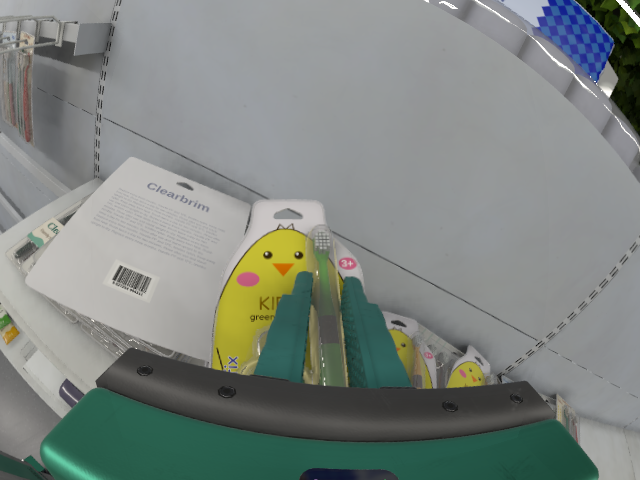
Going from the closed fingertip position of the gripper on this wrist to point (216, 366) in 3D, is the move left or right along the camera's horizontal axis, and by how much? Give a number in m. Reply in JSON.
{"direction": "left", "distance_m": 0.075}

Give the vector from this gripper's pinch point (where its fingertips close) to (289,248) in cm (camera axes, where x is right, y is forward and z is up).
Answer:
(-2.9, 2.7, 2.9)

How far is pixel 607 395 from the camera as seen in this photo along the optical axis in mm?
425

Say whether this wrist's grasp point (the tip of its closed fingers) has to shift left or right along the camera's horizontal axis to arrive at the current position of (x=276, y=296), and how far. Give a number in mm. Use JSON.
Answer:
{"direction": "left", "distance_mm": 37}

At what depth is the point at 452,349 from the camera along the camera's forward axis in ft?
1.394

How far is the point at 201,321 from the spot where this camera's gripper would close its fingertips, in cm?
12.1

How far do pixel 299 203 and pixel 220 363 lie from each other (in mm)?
149

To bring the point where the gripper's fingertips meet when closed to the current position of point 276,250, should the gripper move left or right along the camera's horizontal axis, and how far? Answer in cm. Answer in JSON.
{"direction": "left", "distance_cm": 4.0}

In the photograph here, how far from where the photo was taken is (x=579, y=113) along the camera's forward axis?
0.224 m

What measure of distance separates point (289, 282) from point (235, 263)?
0.045 meters

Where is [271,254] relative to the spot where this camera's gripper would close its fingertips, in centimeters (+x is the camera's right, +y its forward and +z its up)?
(-4.3, 2.2, 2.4)

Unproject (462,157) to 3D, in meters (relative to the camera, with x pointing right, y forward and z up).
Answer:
(0.163, 0.299, 0.095)

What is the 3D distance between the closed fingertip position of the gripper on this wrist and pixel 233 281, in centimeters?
7.0

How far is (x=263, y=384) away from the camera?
6.9 cm

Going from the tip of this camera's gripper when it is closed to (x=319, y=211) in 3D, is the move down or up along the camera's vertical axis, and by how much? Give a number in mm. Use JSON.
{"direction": "up", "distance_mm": 60}

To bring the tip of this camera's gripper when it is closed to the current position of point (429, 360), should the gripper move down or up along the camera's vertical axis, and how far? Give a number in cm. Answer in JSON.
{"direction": "down", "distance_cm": 12.8}

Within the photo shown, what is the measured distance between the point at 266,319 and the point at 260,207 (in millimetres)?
100

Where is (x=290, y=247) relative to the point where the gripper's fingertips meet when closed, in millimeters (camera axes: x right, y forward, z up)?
(-29, 28, 29)

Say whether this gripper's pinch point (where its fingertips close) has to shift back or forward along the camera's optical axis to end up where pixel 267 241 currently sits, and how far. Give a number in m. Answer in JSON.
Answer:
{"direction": "forward", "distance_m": 0.028}

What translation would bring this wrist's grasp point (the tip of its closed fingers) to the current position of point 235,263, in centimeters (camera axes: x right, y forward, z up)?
(-7.1, 1.4, 1.7)
